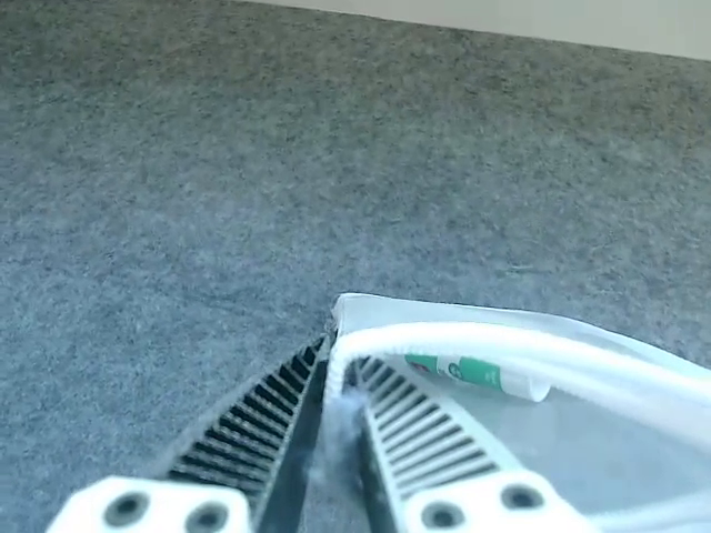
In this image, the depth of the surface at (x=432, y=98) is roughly 38.0 centimeters.
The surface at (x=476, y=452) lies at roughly 8.8 centimeters from the camera.
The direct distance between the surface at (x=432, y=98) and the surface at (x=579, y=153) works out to 11.3 centimeters.
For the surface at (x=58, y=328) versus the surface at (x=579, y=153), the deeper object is the surface at (x=579, y=153).
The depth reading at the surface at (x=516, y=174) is 34.0 centimeters.
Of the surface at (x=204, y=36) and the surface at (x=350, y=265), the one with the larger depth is the surface at (x=204, y=36).
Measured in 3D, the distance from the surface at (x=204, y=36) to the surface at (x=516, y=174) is 28.4 centimeters.
